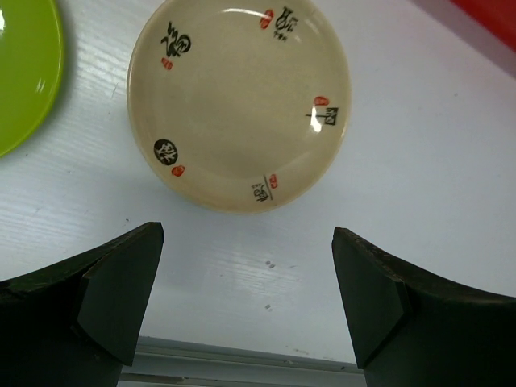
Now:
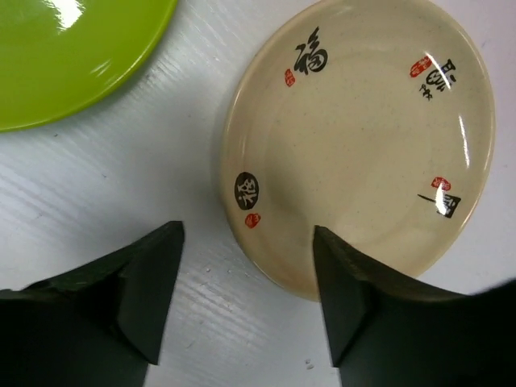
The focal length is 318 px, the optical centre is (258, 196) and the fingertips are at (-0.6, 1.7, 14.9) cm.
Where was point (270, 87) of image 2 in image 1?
[155, 75]
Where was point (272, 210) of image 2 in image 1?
[192, 159]
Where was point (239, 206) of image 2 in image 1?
[163, 164]
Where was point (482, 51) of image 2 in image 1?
out of view
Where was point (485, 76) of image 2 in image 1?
[317, 10]
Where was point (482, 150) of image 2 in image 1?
[339, 65]
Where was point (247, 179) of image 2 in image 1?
[164, 143]
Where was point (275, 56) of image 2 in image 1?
[146, 53]
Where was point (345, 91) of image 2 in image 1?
[214, 57]
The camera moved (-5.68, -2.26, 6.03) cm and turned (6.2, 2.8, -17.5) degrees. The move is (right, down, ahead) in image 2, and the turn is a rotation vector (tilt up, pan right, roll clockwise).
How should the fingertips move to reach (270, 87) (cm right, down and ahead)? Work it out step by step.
Match in image 1: (155, 75)
Lens distortion: small
Corrected for the turn = (155, 75) rotated by (-6.2, -2.8, 17.5) degrees = (177, 84)
Disparity in x = 177 − 270 = -93 px
Pixels from centre = 177 − 258 = -81 px
Depth = (focal length × move right − pixels from centre × move ahead) ÷ disparity = (318 × (-5.68) − (-81) × 6.03) ÷ (-93) = (-1806.24 − (-488.43)) ÷ (-93) = -1317.81 ÷ (-93) = 14.2 cm
Right of the camera = (x − centre x) × depth ÷ focal length = (270 − 258) × 14.2 ÷ 318 = 0.5 cm
Down from the camera = (y − centre y) × depth ÷ focal length = (87 − 196) × 14.2 ÷ 318 = -4.9 cm
Offset = (right, down, depth) − fingertips = (0.5, -4.9, 14.2) − (-0.6, 1.7, 14.9) = (1.1, -6.6, -0.7) cm
Between the fingers? no
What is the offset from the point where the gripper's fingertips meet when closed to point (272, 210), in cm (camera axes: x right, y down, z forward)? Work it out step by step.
Match in image 1: (192, 159)
Lens distortion: small
Corrected for the turn = (192, 159) rotated by (-6.2, -2.8, 17.5) degrees = (186, 172)
Disparity in x = 186 − 272 = -86 px
Pixels from centre = 186 − 258 = -72 px
Depth = (focal length × move right − pixels from centre × move ahead) ÷ disparity = (318 × (-5.68) − (-72) × 6.03) ÷ (-86) = (-1806.24 − (-434.16)) ÷ (-86) = -1372.08 ÷ (-86) = 16.0 cm
Right of the camera = (x − centre x) × depth ÷ focal length = (272 − 258) × 16.0 ÷ 318 = 0.7 cm
Down from the camera = (y − centre y) × depth ÷ focal length = (210 − 196) × 16.0 ÷ 318 = 0.7 cm
Offset = (right, down, depth) − fingertips = (0.7, 0.7, 16.0) − (-0.6, 1.7, 14.9) = (1.3, -1.0, 1.1) cm
Between the fingers? maybe
